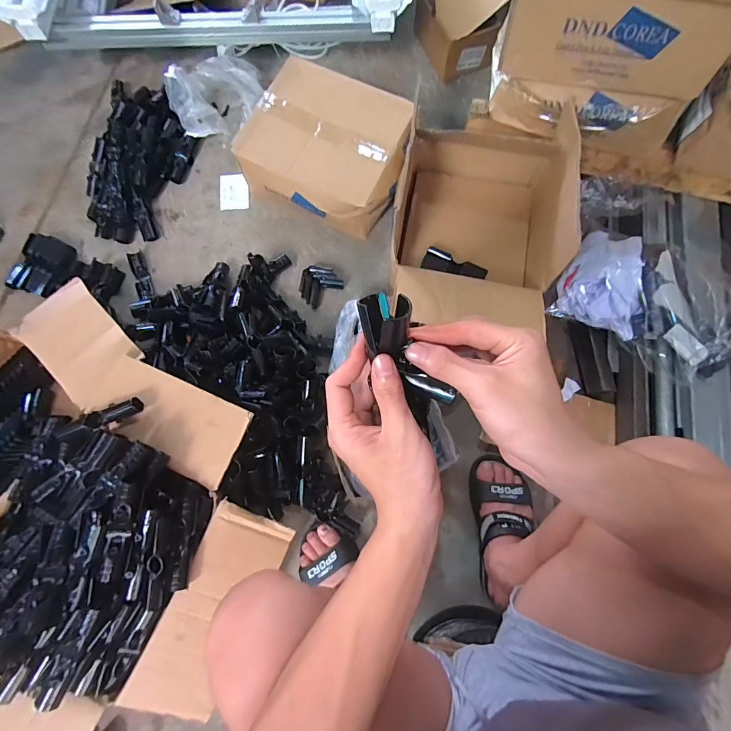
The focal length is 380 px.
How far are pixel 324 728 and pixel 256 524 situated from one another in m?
0.41

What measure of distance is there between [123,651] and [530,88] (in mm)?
1096

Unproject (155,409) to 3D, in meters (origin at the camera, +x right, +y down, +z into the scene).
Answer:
(-0.351, 0.074, 0.641)

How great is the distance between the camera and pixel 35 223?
0.89 m

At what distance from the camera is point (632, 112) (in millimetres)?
642

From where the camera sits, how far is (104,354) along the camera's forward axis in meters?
0.67

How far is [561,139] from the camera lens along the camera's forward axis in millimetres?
673

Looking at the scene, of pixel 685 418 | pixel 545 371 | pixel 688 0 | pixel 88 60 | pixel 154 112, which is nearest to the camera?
pixel 545 371

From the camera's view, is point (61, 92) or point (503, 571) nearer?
point (503, 571)

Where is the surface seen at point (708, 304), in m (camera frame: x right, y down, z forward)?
(0.599, -0.106, 0.675)

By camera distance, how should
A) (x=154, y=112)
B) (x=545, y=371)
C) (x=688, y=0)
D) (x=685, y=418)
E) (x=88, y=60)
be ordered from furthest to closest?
(x=88, y=60) → (x=154, y=112) → (x=685, y=418) → (x=688, y=0) → (x=545, y=371)

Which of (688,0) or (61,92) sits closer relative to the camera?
(688,0)

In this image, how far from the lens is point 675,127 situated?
2.284ft

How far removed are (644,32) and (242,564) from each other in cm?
98.4

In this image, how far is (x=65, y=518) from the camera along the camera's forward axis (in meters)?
0.54

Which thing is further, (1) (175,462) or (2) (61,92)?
(2) (61,92)

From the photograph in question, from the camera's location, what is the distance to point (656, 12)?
0.51m

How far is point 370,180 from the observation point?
0.83m

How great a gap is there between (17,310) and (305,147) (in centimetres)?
73.2

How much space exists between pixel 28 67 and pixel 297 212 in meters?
0.86

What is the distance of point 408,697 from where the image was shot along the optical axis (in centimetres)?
39.5

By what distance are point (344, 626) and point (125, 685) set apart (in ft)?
1.67

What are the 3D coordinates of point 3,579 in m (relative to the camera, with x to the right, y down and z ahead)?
(-0.493, 0.292, 0.519)
